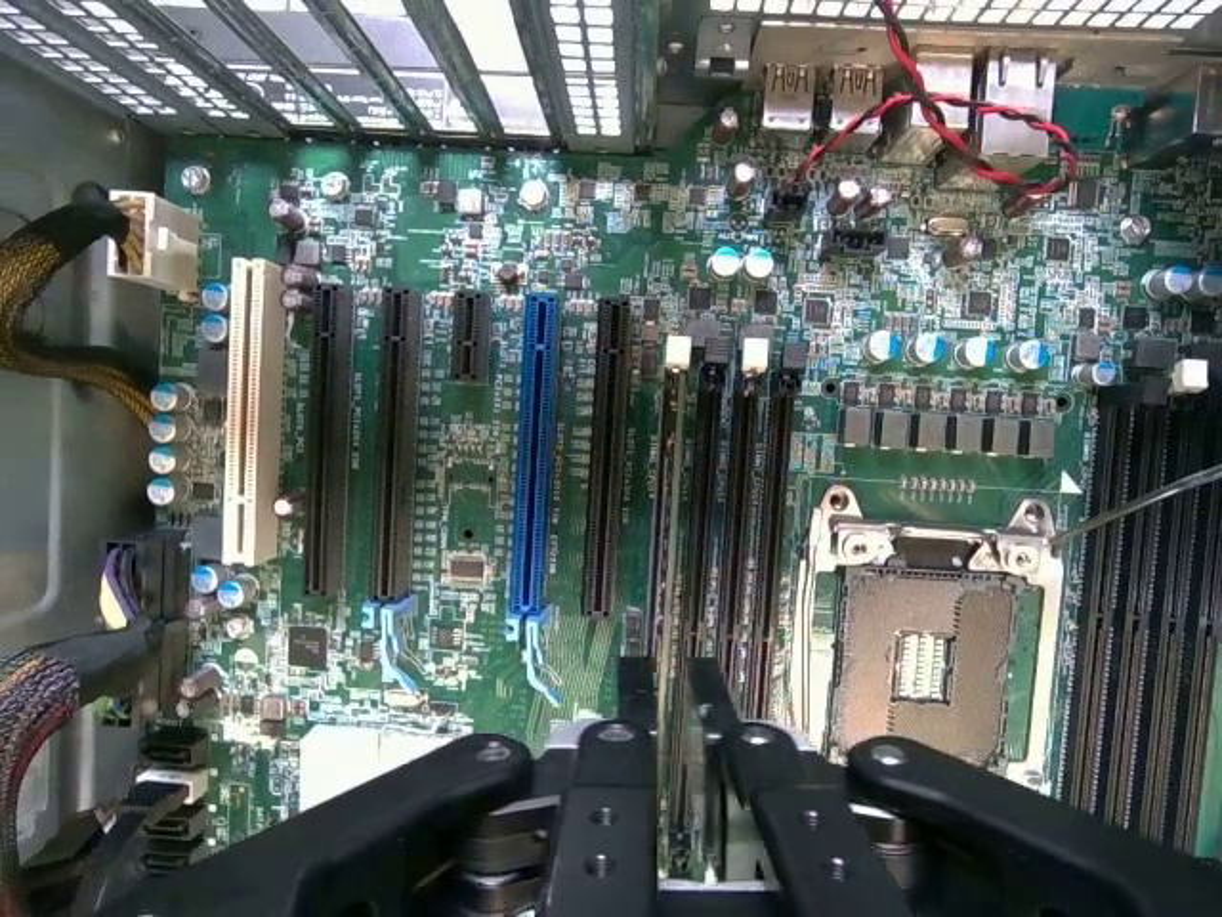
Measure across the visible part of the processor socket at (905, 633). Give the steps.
True size ≈ 7.6 cm
Opposite edges: (795, 625), (1056, 645)
Apparent size = √((1056 − 795)² + (645 − 625)²) = 262 px
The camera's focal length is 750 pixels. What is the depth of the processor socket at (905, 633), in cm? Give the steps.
Depth = focal length × true size ÷ apparent size = 750 × 7.6 ÷ 262 = 21.8 cm
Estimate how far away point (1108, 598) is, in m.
0.21
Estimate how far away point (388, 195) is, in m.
0.22
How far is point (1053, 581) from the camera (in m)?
0.21
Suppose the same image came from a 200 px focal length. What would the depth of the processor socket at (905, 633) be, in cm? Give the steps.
Depth = focal length × true size ÷ apparent size = 200 × 7.6 ÷ 262 = 5.8 cm
